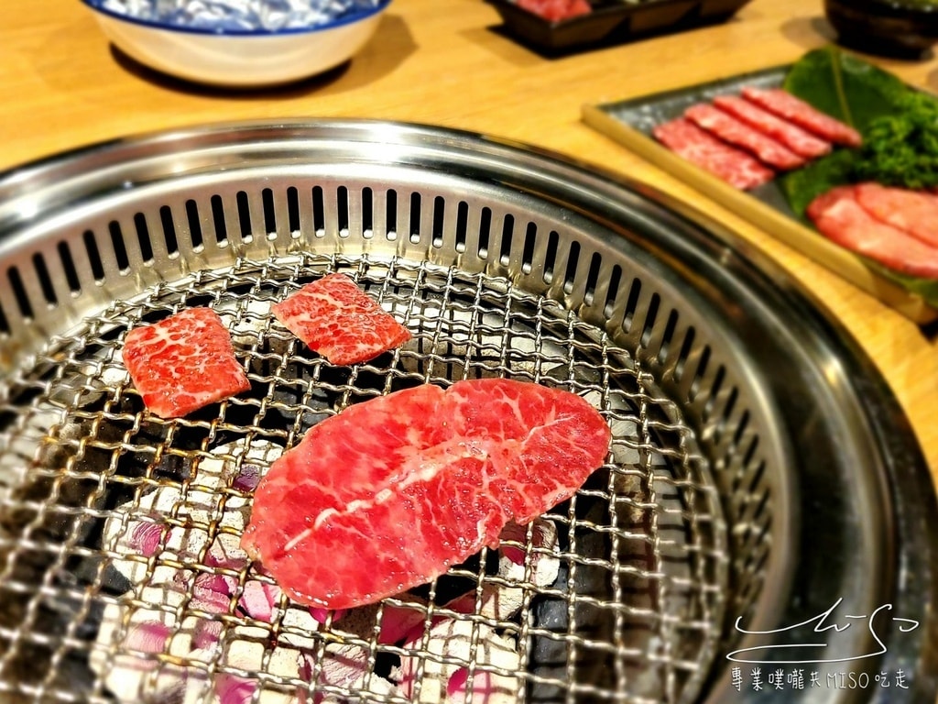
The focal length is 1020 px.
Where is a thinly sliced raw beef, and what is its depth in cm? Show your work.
Position in the image: (416, 486)
Edge pixels: (249, 551), (598, 413)
Size in pixels = √((598 − 249)² + (551 − 413)²) = 375 px
Physical size ≈ 12.0 cm
Distance = focal length × physical size / size in pixels = 1020 × 12.0 / 375 = 32.6 cm
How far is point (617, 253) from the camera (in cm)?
38.6
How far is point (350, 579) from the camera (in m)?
0.304
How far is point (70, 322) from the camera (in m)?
0.374
